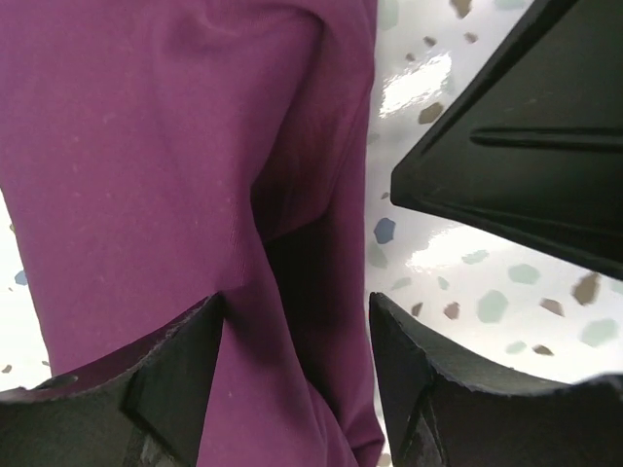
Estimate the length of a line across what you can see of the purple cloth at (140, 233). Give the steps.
True size ≈ 18.4 cm
Endpoints: (18, 233), (362, 233)
Size in the image = 362 − 18 = 344 px
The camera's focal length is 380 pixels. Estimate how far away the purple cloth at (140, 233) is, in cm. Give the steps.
Distance = focal length × true size / size in the image = 380 × 18.4 / 344 = 20.3 cm
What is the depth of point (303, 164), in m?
0.175
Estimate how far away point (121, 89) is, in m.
0.179
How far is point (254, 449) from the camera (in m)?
0.173
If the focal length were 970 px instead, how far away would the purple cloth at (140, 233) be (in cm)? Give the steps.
Distance = focal length × true size / size in the image = 970 × 18.4 / 344 = 51.9 cm
